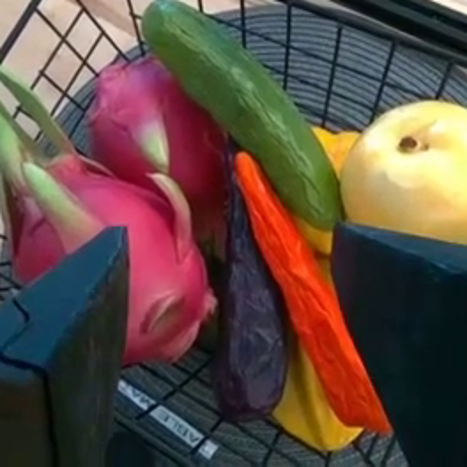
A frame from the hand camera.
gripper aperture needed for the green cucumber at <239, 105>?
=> Best guess: 1.5 inches.
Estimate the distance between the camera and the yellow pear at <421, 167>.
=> About 10.2 inches from the camera.
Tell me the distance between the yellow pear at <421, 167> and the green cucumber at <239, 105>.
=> Roughly 3.9 inches in a straight line.
